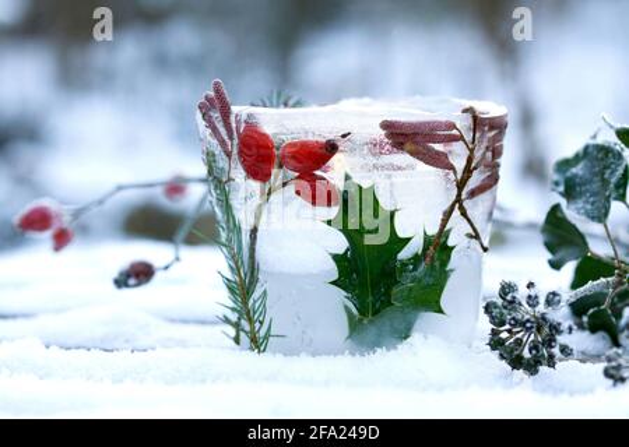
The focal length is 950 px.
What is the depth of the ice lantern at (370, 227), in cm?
49.8
